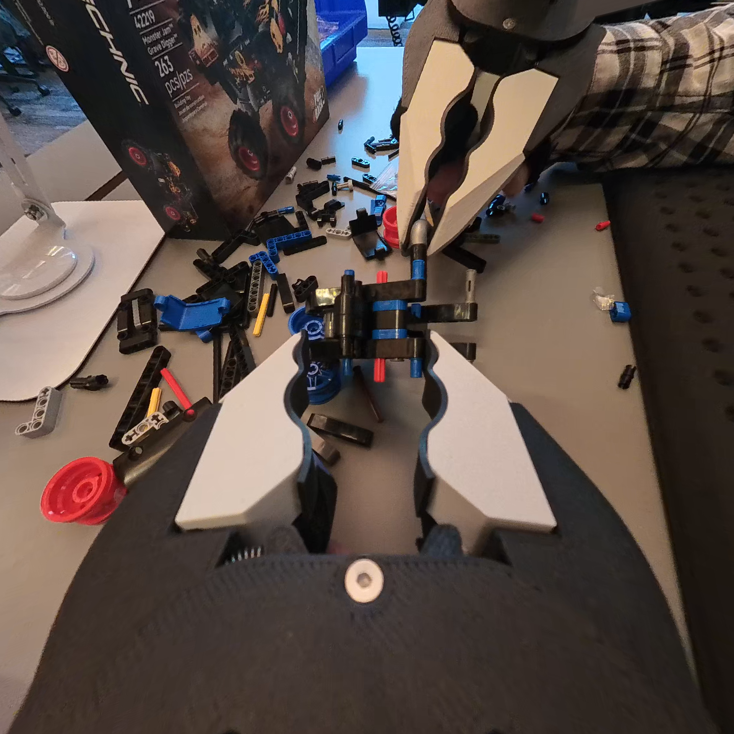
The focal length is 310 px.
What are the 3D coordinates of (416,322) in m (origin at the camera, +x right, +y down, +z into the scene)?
(0.022, -0.020, 0.139)

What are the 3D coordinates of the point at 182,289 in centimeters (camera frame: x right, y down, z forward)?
(-15.1, -6.3, 25.2)

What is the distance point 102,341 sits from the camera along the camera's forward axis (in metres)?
0.229

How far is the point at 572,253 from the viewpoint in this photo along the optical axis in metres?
0.247

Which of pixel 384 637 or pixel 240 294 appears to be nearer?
pixel 384 637

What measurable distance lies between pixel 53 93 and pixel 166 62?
13.742 feet

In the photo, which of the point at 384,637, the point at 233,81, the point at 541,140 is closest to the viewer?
the point at 384,637

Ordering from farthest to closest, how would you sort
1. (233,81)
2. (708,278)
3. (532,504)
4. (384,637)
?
(233,81) → (708,278) → (532,504) → (384,637)

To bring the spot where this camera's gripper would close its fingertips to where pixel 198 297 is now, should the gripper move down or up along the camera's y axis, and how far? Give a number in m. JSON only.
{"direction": "up", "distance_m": 0.038}

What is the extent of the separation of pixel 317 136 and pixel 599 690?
478 millimetres

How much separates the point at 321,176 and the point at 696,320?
13.30 inches

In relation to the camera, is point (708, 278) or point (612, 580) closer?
point (612, 580)

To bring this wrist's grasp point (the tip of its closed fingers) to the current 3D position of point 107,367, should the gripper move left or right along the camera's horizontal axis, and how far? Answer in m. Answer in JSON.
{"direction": "left", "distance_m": 0.182}

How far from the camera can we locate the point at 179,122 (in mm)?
206

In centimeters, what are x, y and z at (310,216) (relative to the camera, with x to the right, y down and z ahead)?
(-5.2, -14.0, 28.7)

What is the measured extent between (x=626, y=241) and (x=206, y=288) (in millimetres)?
327

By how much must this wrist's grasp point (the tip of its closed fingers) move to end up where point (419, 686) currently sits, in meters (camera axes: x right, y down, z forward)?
(0.007, 0.056, -0.112)

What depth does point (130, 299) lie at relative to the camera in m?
0.241

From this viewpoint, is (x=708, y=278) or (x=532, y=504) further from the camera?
(x=708, y=278)

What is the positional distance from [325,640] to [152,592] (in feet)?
0.102

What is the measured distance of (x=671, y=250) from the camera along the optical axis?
214 millimetres

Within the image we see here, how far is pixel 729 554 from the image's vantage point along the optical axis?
126mm

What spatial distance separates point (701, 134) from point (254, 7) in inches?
14.49

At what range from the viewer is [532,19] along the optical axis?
147 mm

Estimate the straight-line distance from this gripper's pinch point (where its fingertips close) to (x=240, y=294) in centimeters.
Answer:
13.8

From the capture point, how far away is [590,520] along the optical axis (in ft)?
0.201

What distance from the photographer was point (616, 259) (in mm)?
241
